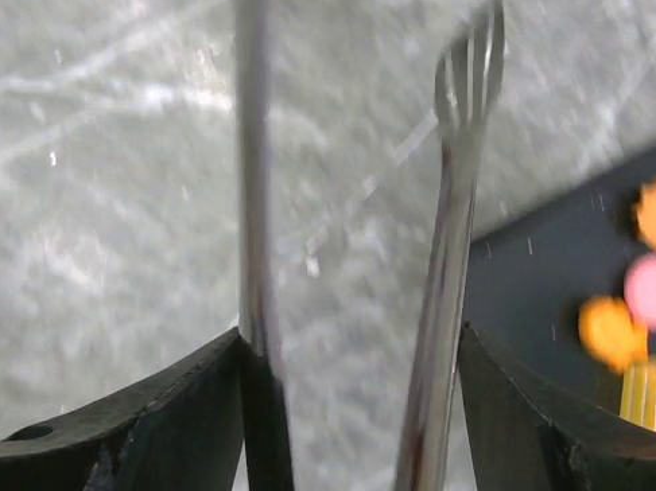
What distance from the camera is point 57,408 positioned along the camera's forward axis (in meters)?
0.290

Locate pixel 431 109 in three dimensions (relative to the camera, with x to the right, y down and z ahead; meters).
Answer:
(0.060, -0.079, 0.307)

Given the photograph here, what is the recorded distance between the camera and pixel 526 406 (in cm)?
8.4

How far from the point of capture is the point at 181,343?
297 millimetres

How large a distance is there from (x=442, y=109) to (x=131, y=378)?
23.1cm

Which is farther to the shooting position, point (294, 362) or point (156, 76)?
point (294, 362)

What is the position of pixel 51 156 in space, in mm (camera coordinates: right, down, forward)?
(-138, -44, 280)

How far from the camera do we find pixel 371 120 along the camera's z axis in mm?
302

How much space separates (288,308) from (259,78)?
126 mm

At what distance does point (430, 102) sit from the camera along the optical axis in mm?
306

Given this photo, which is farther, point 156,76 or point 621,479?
point 156,76

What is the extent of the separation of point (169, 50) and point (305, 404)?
0.207 m

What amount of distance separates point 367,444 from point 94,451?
27.3 centimetres

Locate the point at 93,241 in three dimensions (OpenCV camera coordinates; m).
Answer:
(-0.121, -0.002, 0.286)

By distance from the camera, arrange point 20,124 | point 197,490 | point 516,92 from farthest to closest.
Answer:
point 516,92 > point 20,124 > point 197,490

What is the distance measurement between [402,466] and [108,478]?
0.933 ft

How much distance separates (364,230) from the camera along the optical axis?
1.007 feet

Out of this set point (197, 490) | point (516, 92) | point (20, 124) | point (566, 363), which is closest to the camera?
point (197, 490)

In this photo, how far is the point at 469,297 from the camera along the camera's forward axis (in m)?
0.319

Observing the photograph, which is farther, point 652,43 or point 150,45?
point 652,43

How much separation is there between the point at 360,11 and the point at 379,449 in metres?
0.257

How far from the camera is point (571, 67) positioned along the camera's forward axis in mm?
317

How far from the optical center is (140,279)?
291 mm
